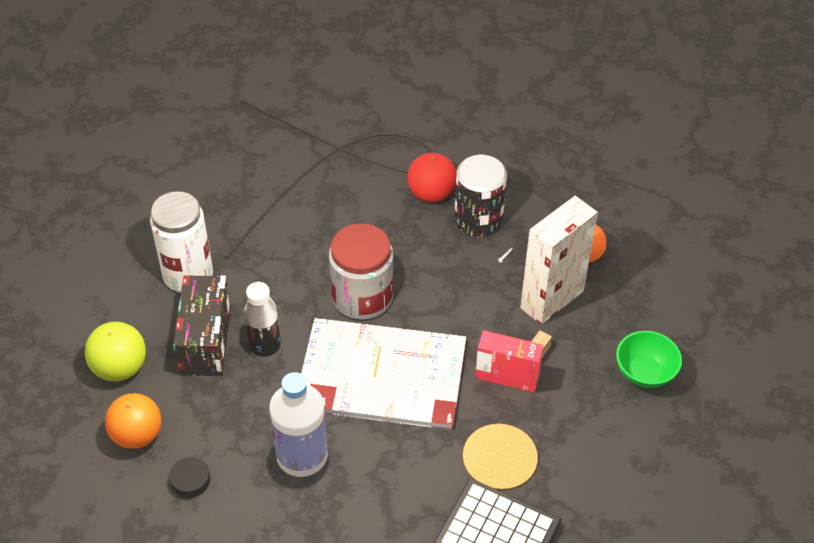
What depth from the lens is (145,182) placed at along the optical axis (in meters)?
2.029

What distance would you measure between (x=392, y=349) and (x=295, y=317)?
0.154m

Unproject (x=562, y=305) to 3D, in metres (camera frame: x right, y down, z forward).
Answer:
(0.224, 0.050, 1.873)

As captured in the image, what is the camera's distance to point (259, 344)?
5.843 feet

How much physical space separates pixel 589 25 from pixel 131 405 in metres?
1.078

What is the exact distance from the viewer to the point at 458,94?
7.079ft

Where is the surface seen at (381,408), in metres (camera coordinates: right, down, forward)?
(-0.034, 0.185, 1.754)

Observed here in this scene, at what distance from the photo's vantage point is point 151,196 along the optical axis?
6.598 feet

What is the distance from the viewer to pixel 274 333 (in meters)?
1.774

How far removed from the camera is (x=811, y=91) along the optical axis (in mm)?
2167

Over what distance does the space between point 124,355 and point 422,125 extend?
65.0cm

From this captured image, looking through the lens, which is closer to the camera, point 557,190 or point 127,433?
point 127,433

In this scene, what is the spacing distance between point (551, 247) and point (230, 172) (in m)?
0.581

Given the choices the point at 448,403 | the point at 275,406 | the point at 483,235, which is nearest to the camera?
the point at 275,406

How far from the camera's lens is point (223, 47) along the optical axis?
2227mm

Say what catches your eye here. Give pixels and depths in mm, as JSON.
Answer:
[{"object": "jar", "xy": [361, 271], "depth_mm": 1777}, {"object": "bowl", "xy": [649, 359], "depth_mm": 1818}]

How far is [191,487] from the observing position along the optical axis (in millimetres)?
1673

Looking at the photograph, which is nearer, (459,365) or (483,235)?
(459,365)
